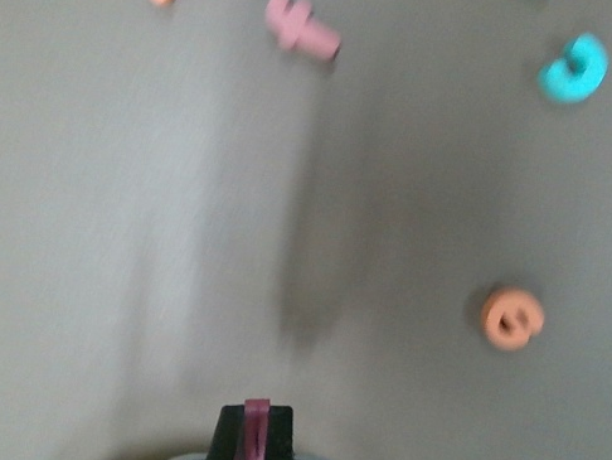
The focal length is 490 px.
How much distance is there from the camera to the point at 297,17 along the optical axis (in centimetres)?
20.1

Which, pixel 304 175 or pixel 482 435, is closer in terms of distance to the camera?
pixel 304 175

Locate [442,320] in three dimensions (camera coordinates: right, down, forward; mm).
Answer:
(64, 42, 229)

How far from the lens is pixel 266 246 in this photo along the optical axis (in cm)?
21.8

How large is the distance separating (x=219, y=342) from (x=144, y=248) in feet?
0.179

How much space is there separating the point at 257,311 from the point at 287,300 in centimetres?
1.5

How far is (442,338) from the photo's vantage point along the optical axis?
230 mm

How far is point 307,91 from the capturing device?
0.211 m

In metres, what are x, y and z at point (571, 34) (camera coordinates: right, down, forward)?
(0.114, -0.084, 0.217)

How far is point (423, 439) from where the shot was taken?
23.5cm

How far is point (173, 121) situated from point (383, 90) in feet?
0.299

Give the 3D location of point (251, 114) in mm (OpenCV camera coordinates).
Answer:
(-24, -50, 211)

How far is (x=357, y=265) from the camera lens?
0.729 ft

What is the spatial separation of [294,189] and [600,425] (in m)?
0.191

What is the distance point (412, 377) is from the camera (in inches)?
9.09

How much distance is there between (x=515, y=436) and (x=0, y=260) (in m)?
0.256

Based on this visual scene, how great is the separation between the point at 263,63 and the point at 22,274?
0.463 feet

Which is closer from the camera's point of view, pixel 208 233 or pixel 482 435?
pixel 208 233

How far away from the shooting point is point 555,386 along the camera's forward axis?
0.778ft

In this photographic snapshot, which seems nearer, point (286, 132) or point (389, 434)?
point (286, 132)

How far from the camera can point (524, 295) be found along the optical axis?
0.224 m
